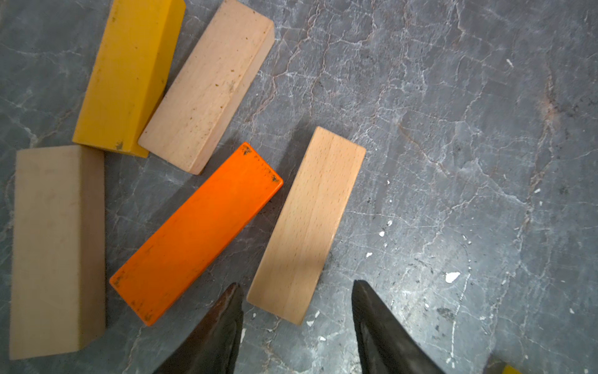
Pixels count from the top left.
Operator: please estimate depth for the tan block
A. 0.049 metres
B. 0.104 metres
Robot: B
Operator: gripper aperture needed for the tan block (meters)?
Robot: 0.029 metres
